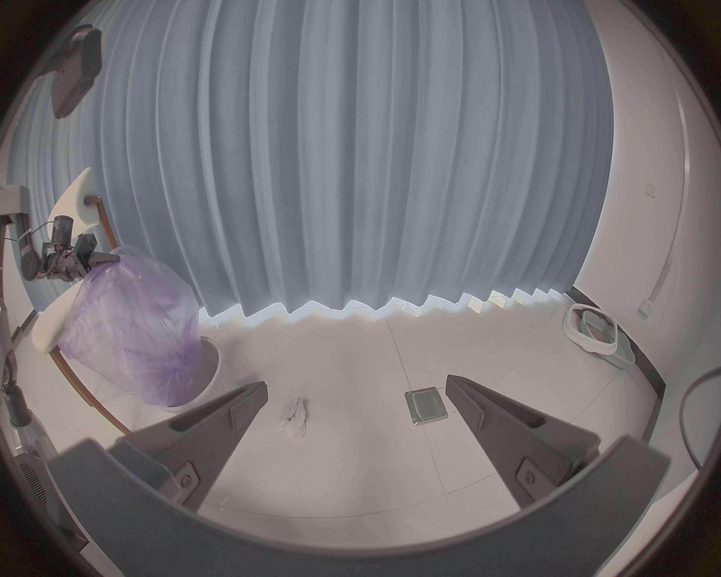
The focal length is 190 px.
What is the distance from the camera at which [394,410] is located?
53.8 cm

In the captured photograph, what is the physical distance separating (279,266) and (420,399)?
68.4 centimetres

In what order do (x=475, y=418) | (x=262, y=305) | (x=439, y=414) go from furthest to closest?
(x=262, y=305)
(x=439, y=414)
(x=475, y=418)

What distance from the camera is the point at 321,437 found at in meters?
0.460

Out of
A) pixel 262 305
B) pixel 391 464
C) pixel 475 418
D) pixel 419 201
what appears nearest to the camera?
pixel 475 418

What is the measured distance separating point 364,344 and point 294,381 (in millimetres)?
300

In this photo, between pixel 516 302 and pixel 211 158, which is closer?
pixel 211 158

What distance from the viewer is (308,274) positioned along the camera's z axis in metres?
0.841

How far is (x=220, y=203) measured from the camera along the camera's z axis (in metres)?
0.539

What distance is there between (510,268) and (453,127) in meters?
0.724

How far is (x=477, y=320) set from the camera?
2.900 feet

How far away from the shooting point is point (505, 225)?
685 mm

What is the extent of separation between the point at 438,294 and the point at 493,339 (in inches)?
13.30

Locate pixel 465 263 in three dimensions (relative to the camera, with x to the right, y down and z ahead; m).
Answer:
(0.465, -0.113, 0.787)

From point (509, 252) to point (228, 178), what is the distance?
1168mm

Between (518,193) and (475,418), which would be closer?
(475,418)

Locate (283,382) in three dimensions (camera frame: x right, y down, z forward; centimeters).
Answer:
(-25.7, 31.2, 59.6)

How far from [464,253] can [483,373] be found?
49.3cm

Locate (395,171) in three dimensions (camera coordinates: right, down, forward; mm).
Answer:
(121, -392, 580)

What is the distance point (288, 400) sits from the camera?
0.545 meters

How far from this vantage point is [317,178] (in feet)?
1.924

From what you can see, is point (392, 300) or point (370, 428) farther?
point (392, 300)

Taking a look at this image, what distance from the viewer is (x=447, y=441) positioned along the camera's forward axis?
44.1 centimetres
